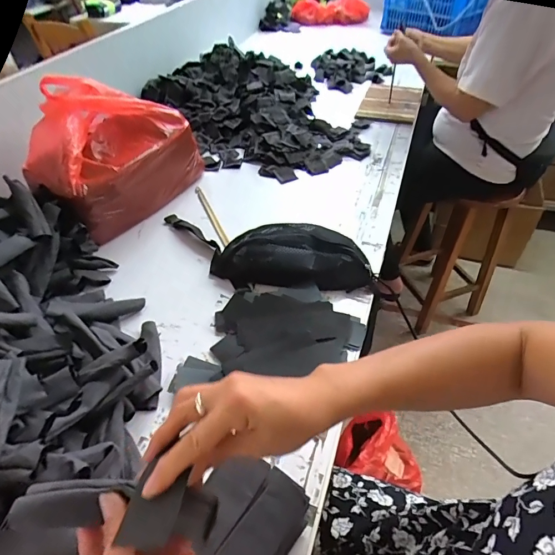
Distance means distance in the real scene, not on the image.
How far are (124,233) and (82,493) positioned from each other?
2.130ft

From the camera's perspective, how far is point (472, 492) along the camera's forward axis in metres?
1.173

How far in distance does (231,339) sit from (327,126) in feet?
2.622

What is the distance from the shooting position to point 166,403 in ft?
1.864

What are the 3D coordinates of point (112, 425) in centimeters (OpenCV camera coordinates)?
(-22.1, 19.8, 51.6)

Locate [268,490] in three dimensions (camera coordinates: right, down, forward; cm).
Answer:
(-0.9, 23.0, 41.7)

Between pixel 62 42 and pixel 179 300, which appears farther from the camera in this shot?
pixel 62 42

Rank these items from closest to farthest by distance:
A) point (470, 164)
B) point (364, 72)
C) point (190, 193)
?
point (190, 193) → point (470, 164) → point (364, 72)

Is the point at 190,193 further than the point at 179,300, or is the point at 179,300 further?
the point at 190,193

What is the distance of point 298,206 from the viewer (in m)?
0.939

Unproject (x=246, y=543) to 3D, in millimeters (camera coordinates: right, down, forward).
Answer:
(-32, 271, 393)

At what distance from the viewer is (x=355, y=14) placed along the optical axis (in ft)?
6.553

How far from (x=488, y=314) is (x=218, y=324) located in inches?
63.63

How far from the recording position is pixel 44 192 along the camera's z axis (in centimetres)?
74.5

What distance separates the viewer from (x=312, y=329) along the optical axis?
62.4 cm

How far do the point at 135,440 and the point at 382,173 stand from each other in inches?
32.59

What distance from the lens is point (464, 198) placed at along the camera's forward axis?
112.4 centimetres

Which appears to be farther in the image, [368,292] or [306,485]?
[368,292]

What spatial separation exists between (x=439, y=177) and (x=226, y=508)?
1.080 metres

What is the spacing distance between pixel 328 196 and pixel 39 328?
2.185 ft

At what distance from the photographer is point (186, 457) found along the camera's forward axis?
275mm

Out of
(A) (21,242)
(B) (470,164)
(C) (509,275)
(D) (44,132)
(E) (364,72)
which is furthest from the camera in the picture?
(C) (509,275)

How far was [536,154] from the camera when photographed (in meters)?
1.092
